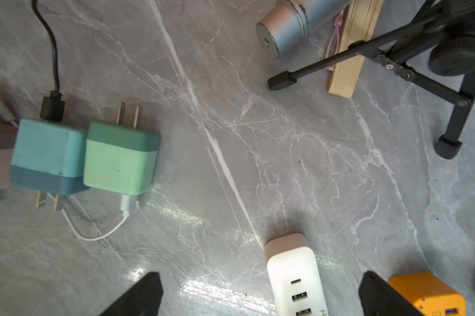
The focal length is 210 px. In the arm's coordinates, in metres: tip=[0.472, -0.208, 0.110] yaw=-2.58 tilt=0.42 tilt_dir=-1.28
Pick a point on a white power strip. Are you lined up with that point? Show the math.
White power strip: pixel (296, 291)
Where the gripper would land: (250, 218)
Gap right in the picture: about 0.035 m
Gap up in the picture: about -0.050 m
Picture right, in the arm's axes = (cos(yaw), sin(yaw)) = (cos(-2.58), sin(-2.58)) = (-0.846, -0.533)
Picture up, in the arm's axes = (-sin(yaw), cos(yaw)) = (0.533, -0.846)
Move = gap right * picture right + gap up * picture up = 0.035 * (-0.846, -0.533) + (-0.050) * (0.533, -0.846) = (-0.056, 0.024) m
Goal = tip + move = (0.472, -0.208) + (-0.056, 0.024) = (0.416, -0.184) m
Length of the move = sqrt((-0.056)^2 + 0.024^2) = 0.061 m
Lined up (within 0.02 m)? 0.061 >= 0.02, so no
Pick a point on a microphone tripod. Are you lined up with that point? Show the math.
Microphone tripod: pixel (453, 56)
Where the gripper would land: (250, 218)
Gap right in the picture: about 0.098 m
Gap up in the picture: about 0.100 m
Picture right, in the arm's axes = (cos(yaw), sin(yaw)) = (cos(-2.58), sin(-2.58)) = (-0.846, -0.533)
Picture up, in the arm's axes = (-sin(yaw), cos(yaw)) = (0.533, -0.846)
Move = gap right * picture right + gap up * picture up = 0.098 * (-0.846, -0.533) + 0.100 * (0.533, -0.846) = (-0.030, -0.137) m
Goal = tip + move = (0.472, -0.208) + (-0.030, -0.137) = (0.442, -0.345) m
Length of the move = sqrt((-0.030)^2 + (-0.137)^2) = 0.140 m
Lined up (within 0.02 m)? 0.140 >= 0.02, so no
